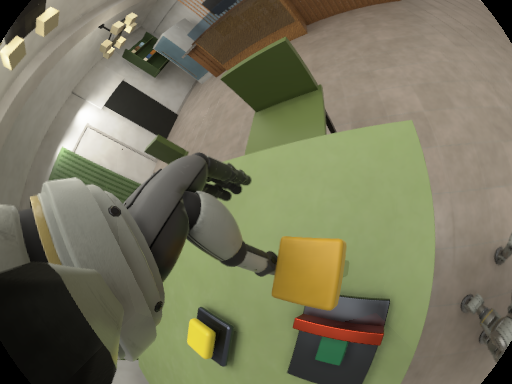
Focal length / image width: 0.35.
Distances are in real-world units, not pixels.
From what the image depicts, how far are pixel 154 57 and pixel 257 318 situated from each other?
6236 millimetres

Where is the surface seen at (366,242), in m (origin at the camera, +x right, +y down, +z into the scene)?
(0.177, 0.081, 0.241)

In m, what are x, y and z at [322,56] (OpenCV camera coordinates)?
(0.794, -1.618, 1.594)

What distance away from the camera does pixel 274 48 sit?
0.640 metres

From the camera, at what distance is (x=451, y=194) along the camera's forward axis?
0.546m

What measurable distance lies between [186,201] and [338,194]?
0.292 meters

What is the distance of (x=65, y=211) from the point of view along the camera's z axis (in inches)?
0.89

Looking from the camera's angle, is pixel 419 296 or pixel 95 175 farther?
pixel 95 175

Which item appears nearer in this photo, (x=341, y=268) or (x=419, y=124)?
(x=341, y=268)

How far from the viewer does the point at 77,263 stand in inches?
0.79

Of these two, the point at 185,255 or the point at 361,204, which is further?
the point at 185,255

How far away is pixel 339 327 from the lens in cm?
18.0

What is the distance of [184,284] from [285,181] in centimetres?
45.0

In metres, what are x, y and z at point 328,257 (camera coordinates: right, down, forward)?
(0.040, 0.036, 0.088)

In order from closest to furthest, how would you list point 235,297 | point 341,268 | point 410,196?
point 341,268 → point 410,196 → point 235,297

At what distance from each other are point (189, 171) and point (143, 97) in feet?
17.967

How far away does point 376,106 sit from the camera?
101.3 centimetres

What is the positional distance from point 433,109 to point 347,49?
1.269m

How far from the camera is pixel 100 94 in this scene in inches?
110.18

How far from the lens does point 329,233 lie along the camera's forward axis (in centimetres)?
28.8

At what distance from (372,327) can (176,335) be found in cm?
59.9

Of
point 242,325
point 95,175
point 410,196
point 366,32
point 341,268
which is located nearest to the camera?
point 341,268

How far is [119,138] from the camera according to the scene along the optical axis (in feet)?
11.183
